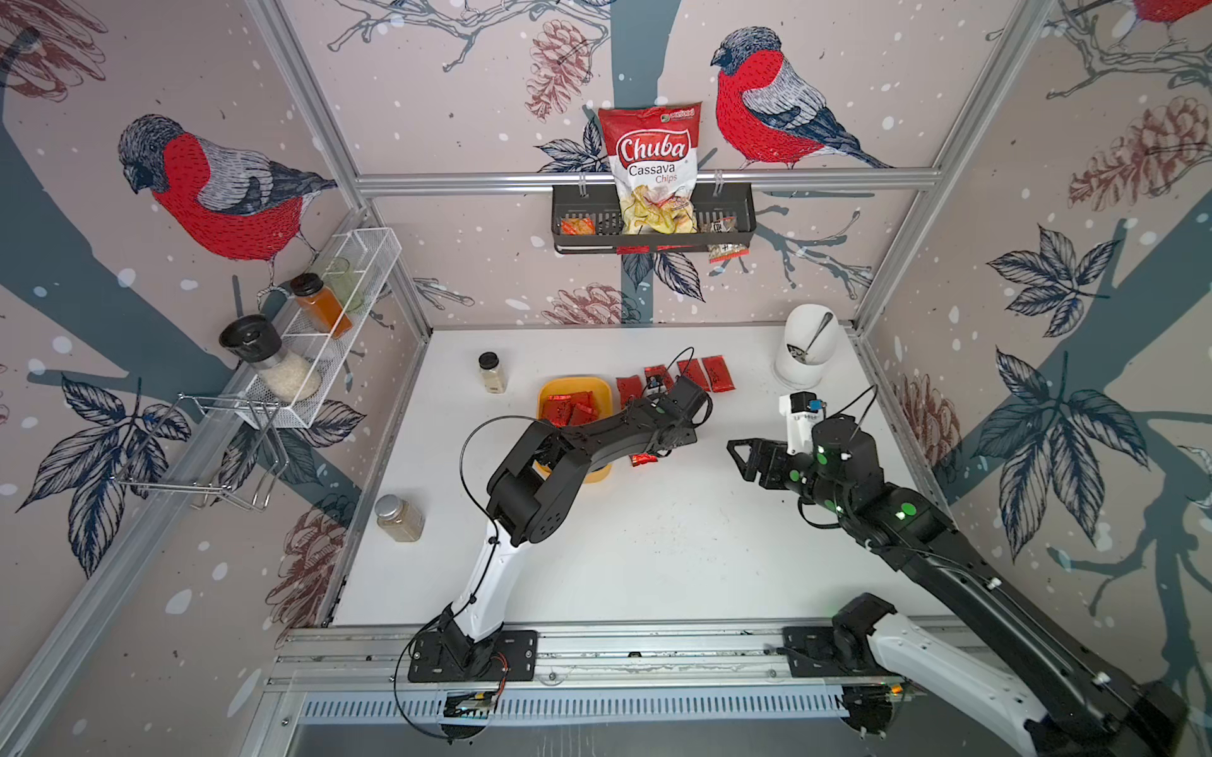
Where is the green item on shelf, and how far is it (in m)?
(343, 282), 0.768 m
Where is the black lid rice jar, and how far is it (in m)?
(293, 380), 0.662 m
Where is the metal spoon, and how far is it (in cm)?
(800, 355), 110.2 cm
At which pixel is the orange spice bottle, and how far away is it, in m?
(322, 310), 0.746 m
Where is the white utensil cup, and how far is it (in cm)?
(808, 342), 105.4 cm
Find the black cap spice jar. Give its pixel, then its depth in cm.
(493, 376), 104.4 cm
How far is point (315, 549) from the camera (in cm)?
84.2
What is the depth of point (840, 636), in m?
0.658
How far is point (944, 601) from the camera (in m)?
0.485
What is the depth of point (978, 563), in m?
0.480
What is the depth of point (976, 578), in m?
0.466
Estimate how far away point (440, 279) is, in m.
1.168
